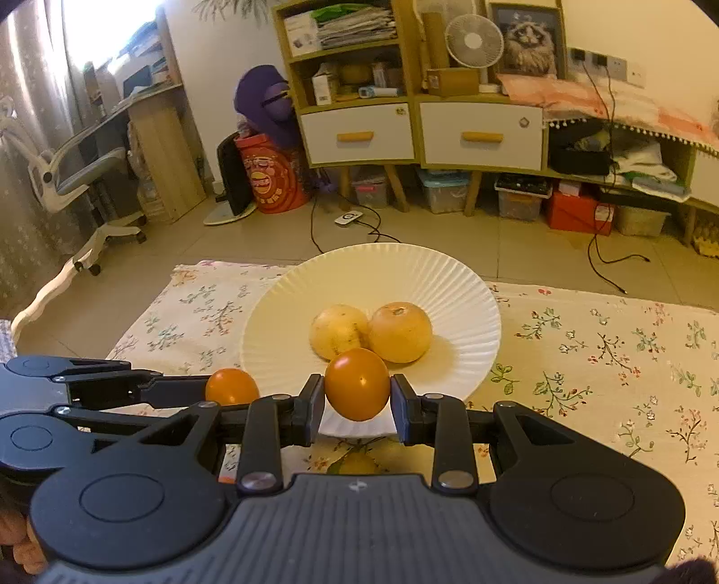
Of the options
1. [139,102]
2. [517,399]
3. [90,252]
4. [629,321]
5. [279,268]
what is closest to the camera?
[517,399]

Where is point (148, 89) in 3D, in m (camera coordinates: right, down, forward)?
(-1.001, -1.039, 1.122)

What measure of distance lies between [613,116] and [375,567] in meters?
1.08

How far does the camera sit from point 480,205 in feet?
3.59

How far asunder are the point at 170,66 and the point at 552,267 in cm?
191.3

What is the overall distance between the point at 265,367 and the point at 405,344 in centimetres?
11.0

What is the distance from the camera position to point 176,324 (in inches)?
14.35

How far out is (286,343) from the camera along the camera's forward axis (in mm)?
285

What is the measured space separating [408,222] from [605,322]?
34.97 inches

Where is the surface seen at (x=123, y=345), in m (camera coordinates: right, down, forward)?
(-0.298, 0.051, 0.351)

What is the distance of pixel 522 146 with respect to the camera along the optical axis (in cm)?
80.5

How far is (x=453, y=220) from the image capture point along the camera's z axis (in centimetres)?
105.5

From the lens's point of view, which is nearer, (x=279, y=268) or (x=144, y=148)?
(x=279, y=268)

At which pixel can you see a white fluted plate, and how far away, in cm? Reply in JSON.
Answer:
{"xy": [404, 278], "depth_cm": 32.2}

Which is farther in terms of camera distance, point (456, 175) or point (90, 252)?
point (90, 252)

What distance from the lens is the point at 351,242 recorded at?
3.452ft

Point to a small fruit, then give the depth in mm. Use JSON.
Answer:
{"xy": [355, 462], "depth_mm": 202}

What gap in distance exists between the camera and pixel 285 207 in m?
1.31

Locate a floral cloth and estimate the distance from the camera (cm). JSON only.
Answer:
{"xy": [606, 350], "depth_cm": 23.7}

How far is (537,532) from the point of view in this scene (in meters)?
0.04
